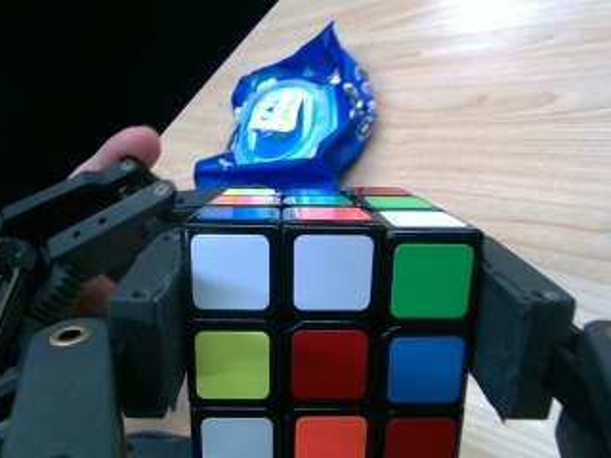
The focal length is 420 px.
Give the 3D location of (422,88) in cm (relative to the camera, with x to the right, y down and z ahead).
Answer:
(9.1, -10.9, 32.6)

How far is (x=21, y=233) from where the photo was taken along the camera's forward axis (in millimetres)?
148

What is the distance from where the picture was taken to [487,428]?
173mm

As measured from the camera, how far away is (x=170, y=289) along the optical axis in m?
0.072

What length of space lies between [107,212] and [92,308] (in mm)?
43

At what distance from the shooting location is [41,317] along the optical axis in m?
0.137

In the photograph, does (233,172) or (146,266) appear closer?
(146,266)

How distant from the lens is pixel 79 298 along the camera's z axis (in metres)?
0.154

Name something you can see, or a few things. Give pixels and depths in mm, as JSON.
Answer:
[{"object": "cube", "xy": [331, 363], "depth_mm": 82}]

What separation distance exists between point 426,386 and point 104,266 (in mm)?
115

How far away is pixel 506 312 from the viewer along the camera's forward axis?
0.075 m

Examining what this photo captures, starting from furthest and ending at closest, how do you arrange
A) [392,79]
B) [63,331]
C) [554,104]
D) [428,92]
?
[392,79] → [428,92] → [554,104] → [63,331]

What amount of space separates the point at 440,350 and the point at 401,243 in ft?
0.078

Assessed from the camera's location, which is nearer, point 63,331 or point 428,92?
point 63,331

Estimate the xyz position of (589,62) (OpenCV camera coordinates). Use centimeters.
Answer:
(17.6, -10.4, 26.6)

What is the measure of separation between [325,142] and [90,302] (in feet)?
0.578

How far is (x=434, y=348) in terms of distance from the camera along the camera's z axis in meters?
0.084

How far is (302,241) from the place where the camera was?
78mm
